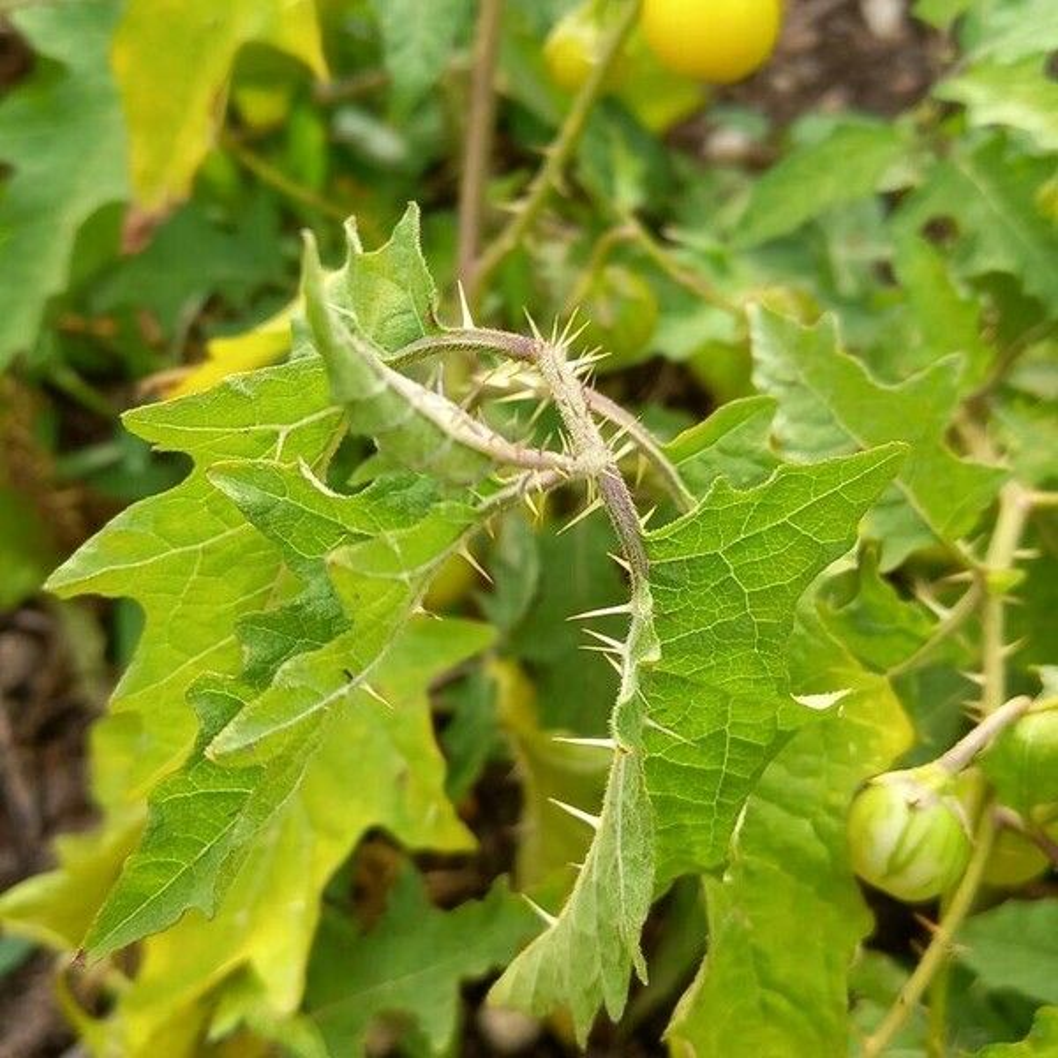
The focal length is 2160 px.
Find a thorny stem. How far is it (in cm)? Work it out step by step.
Pixel: (990, 709)
Opposite edges: (879, 1053), (1021, 487)
Apparent size = √((1021 - 879)² + (1053 - 487)²) = 584 px
Actual size ≈ 9.7 cm
Distance = focal length × actual size / apparent size = 2160 × 9.7 / 584 = 35.9 cm
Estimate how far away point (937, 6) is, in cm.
42.6
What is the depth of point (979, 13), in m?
0.429
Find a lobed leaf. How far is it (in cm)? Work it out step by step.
Pixel: (794, 880)
Opposite edges: (748, 1053), (850, 658)
Apparent size = √((850 - 748)² + (1053 - 658)²) = 408 px
Actual size ≈ 6.4 cm
Distance = focal length × actual size / apparent size = 2160 × 6.4 / 408 = 33.9 cm
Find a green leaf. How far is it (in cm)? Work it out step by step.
Pixel: (709, 739)
Opposite edges: (551, 1009), (804, 469)
Apparent size = √((804 - 551)² + (1009 - 469)²) = 596 px
Actual size ≈ 8.5 cm
Distance = focal length × actual size / apparent size = 2160 × 8.5 / 596 = 30.8 cm
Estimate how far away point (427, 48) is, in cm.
41.8
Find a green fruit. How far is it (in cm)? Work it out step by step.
Pixel: (908, 833)
Opposite edges: (905, 771), (914, 901)
Apparent size = √((914 - 905)² + (901 - 771)²) = 130 px
Actual size ≈ 2.0 cm
Distance = focal length × actual size / apparent size = 2160 × 2.0 / 130 = 33.2 cm
